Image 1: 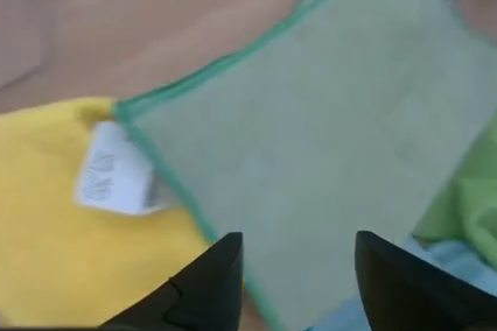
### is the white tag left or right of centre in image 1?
Left

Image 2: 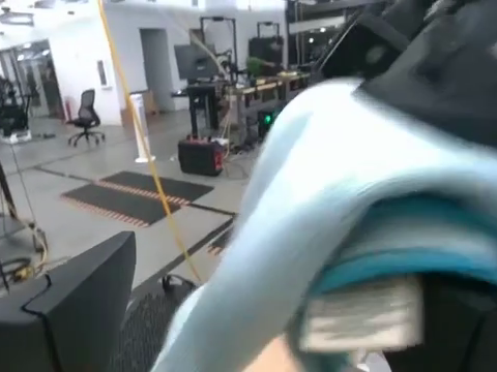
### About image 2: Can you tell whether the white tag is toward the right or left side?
Right

